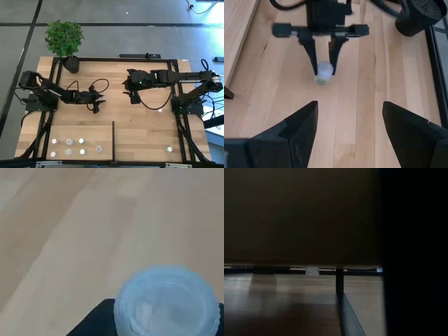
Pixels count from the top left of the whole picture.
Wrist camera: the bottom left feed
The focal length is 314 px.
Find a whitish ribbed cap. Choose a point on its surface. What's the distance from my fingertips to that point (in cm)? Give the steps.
Where the fingertips would meet: at (168, 318), depth ≈ 11.0 cm
Whitish ribbed cap: at (165, 324), depth ≈ 9.1 cm
Ahead = object depth - fingertip depth = 9.1 - 11.0 = -1.9 cm
Right of the fingertips ≈ -0.3 cm
Down from the fingertips ≈ -0.2 cm
Straight-line distance = sqrt(ahead^2 + right^2 + down^2) = sqrt((-1.9)^2 + (-0.3)^2 + (-0.2)^2) = 1.9 cm
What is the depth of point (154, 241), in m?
0.210
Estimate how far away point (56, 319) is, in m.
0.173
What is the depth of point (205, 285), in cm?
9.8
